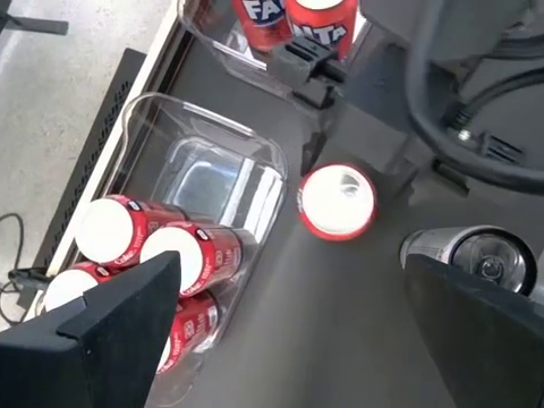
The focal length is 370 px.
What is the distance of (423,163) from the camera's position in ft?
0.648

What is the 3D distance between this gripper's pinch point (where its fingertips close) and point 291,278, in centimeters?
31.4

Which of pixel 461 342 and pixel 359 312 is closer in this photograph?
pixel 461 342

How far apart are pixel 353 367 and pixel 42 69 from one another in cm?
160.9

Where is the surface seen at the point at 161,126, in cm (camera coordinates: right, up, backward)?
(-13.8, 9.7, -45.3)

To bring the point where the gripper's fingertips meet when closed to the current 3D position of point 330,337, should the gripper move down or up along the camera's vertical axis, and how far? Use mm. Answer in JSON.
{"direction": "down", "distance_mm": 127}

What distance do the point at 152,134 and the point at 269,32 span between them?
7.32 inches

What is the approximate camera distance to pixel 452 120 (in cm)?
20.0

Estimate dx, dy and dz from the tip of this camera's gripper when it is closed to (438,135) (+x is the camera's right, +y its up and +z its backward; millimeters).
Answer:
(69, 52, -61)

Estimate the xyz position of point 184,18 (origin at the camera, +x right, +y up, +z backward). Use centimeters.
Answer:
(-10.6, 22.4, -44.0)

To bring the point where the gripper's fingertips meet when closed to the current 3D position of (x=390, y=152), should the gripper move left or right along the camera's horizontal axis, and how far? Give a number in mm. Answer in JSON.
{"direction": "right", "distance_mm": 55}

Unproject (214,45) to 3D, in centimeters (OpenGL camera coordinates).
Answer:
(-5.6, 15.5, -35.8)

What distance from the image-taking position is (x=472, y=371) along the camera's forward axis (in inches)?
3.12

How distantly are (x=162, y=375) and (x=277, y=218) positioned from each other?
23.1 centimetres

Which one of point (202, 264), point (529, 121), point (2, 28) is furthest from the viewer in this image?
point (2, 28)

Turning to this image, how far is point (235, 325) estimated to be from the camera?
0.421 m

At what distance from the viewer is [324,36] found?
33.3 cm

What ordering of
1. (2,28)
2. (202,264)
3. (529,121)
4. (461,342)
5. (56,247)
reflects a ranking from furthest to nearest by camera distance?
(2,28), (56,247), (529,121), (202,264), (461,342)

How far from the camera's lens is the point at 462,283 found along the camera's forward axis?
0.275 ft

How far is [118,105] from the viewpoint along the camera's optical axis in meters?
0.764

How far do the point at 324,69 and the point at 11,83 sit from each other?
5.477 ft

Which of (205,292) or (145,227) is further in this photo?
(205,292)

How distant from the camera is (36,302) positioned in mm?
426

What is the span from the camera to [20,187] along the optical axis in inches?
55.42

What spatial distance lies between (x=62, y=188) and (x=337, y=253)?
131.2 cm

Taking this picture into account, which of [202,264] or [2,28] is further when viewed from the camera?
[2,28]

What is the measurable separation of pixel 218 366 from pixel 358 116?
0.343 m
